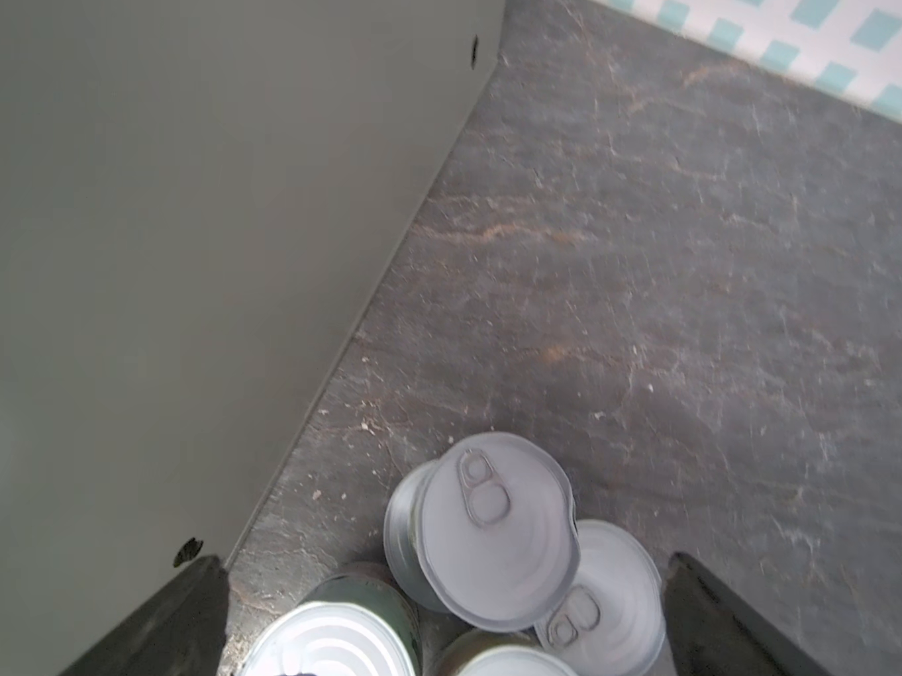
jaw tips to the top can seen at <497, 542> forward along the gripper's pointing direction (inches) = 3
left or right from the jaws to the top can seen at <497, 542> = right
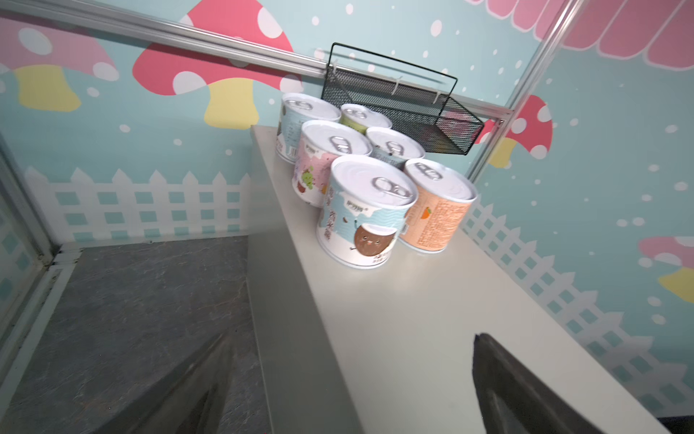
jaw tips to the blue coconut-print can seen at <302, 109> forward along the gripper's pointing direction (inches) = 10
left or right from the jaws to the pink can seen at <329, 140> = left
